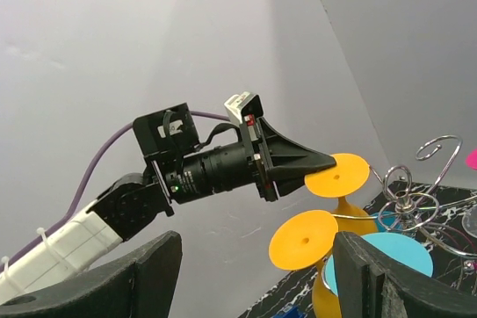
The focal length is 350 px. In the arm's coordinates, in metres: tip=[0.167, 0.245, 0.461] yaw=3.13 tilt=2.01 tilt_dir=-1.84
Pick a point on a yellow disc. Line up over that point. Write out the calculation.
Yellow disc: at (301, 242)
Going straight down, the gripper lands: below the picture
Error right in the picture ≈ -0.012 m
Error up in the picture ≈ 0.169 m
Picture right, in the arm's axes = (cos(yaw), sin(yaw)) = (cos(3.13), sin(3.13)) = (-1.000, 0.012)
Picture up, in the arm's axes = (-sin(yaw), cos(yaw)) = (-0.012, -1.000)
Move = error right × picture right + error up × picture up = -0.012 × (-1.000, 0.012) + 0.169 × (-0.012, -1.000) = (0.010, -0.169) m
New position = tip + move = (0.167, 0.245) + (0.010, -0.169) = (0.177, 0.076) m
Length of the move = √(0.010² + (-0.169)²) = 0.169 m
Lined up before the move (within 0.02 m)? 0.169 ≥ 0.02, so no
